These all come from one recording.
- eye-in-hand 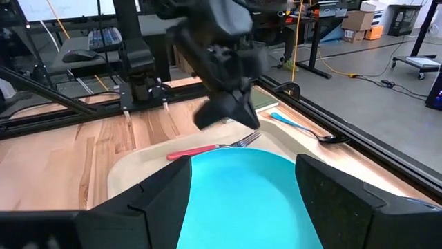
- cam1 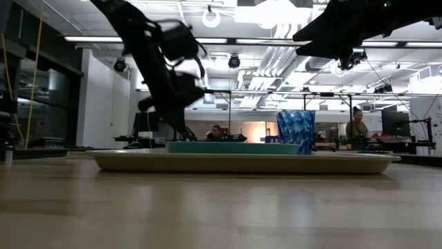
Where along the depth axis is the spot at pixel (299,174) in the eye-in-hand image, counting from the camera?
0.10 m
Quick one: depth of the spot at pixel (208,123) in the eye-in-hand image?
0.35 m
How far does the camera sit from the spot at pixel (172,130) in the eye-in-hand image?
0.56 m
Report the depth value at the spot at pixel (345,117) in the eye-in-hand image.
2.29 m
